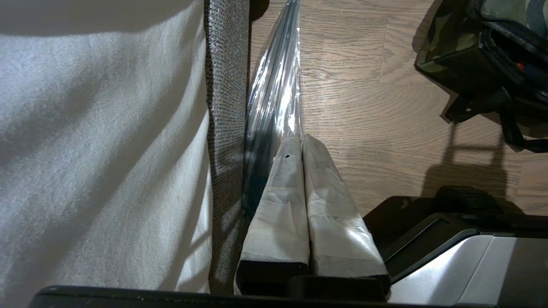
Input: Check whether the distance from the camera to the spot at pixel (108,261) is below 30 cm. True or false?
Output: true
Input: The spot at pixel (530,113) vs the spot at pixel (395,216): is the first one farther from the camera? True or false?
Output: false
Input: How far into the scene is the spot at pixel (448,157), counting from the camera? A rough figure will do.
Output: approx. 58 cm
Input: Is the camera more than 5 cm away from the spot at pixel (42,238)? True or false?
Output: true
Input: What is the depth value of the spot at pixel (540,143)? A rough figure will do.
Output: approx. 52 cm
Input: What's the z-distance of the spot at pixel (31,149) from the camera? A rough figure will do.
Output: approx. 9 cm
